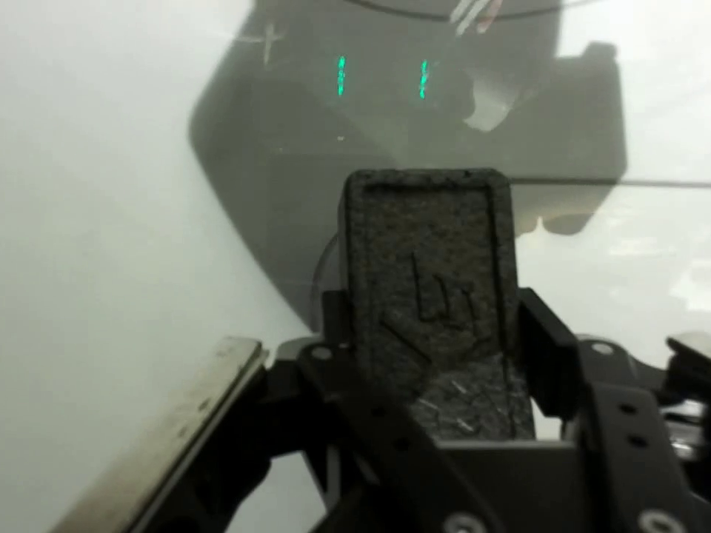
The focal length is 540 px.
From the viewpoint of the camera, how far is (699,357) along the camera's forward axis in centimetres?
12.1

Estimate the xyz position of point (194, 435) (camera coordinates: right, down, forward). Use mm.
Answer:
(-28, 29, 93)

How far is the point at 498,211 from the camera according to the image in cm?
16.0

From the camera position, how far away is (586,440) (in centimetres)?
9.7

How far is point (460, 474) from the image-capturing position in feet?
0.26

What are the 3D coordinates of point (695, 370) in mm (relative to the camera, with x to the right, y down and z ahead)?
(72, 22, 118)

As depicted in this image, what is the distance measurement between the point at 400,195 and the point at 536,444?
8.3 cm

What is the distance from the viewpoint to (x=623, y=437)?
91 millimetres

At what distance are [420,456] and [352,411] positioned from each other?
1.6 cm

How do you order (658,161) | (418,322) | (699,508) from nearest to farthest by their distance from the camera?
(699,508)
(418,322)
(658,161)

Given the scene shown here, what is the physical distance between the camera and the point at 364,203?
0.16m

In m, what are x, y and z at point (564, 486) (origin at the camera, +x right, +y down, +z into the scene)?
(0.033, 0.035, 0.088)

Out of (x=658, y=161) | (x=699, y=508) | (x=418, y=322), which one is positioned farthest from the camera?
(x=658, y=161)

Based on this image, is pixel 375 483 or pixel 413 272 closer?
pixel 375 483

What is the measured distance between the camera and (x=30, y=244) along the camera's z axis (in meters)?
0.21

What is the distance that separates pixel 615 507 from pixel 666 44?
23.8 cm

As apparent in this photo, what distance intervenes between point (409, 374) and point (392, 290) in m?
0.02

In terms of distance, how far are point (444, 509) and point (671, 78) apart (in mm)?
244

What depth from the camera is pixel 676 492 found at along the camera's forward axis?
0.252 ft

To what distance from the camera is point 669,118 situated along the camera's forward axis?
0.25 meters

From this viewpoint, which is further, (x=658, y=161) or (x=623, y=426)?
(x=658, y=161)

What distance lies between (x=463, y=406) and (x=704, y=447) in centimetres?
5.3
